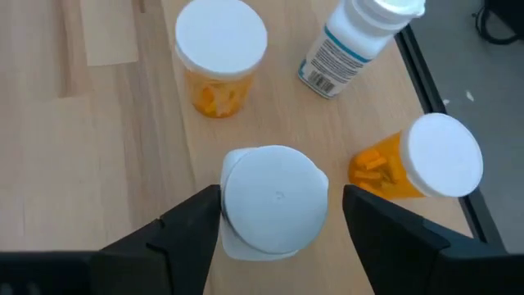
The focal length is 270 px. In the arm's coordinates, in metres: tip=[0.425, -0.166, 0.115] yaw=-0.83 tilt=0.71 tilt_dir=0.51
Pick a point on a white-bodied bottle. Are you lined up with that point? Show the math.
White-bodied bottle: pixel (274, 199)
Where the gripper would land, going straight down: (286, 193)
Offset right in the image: about -0.008 m
Offset up in the image: about -0.005 m
Image right, in the arm's axes = (cos(yaw), sin(yaw)) = (cos(-0.83), sin(-0.83)) = (0.675, -0.738)
Image up, in the arm's axes = (-sin(yaw), cos(yaw)) = (0.738, 0.675)
Move = offset right * image right + offset up * image up = -0.008 * (0.675, -0.738) + (-0.005) * (0.738, 0.675) = (-0.009, 0.003) m
Goal = tip + move = (0.425, -0.166) + (-0.009, 0.003) = (0.416, -0.163) m
Length of the move = sqrt((-0.009)^2 + 0.003^2) = 0.009 m
Lined up (within 0.02 m)? 0.009 < 0.02, so yes
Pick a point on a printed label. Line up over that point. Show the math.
Printed label: pixel (335, 63)
Where the gripper would land, going straight down: (286, 193)
Offset right in the image: about 0.043 m
Offset up in the image: about 0.089 m
Image right, in the arm's axes = (cos(yaw), sin(yaw)) = (cos(-0.83), sin(-0.83)) = (0.675, -0.738)
Image up, in the arm's axes = (-sin(yaw), cos(yaw)) = (0.738, 0.675)
Move = offset right * image right + offset up * image up = 0.043 * (0.675, -0.738) + 0.089 * (0.738, 0.675) = (0.095, 0.028) m
Goal = tip + move = (0.425, -0.166) + (0.095, 0.028) = (0.520, -0.138) m
Length of the move = sqrt(0.095^2 + 0.028^2) = 0.099 m
Lined up before the move (within 0.02 m)? 0.099 >= 0.02, so no
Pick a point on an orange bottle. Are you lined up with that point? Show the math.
Orange bottle: pixel (219, 56)
Where the gripper would land, going straight down: (286, 193)
Offset right in the image: about -0.030 m
Offset up in the image: about 0.065 m
Image right, in the arm's axes = (cos(yaw), sin(yaw)) = (cos(-0.83), sin(-0.83)) = (0.675, -0.738)
Image up, in the arm's axes = (-sin(yaw), cos(yaw)) = (0.738, 0.675)
Move = offset right * image right + offset up * image up = -0.030 * (0.675, -0.738) + 0.065 * (0.738, 0.675) = (0.028, 0.066) m
Goal = tip + move = (0.425, -0.166) + (0.028, 0.066) = (0.453, -0.100) m
Length of the move = sqrt(0.028^2 + 0.066^2) = 0.072 m
Lined up (within 0.02 m)? 0.072 >= 0.02, so no
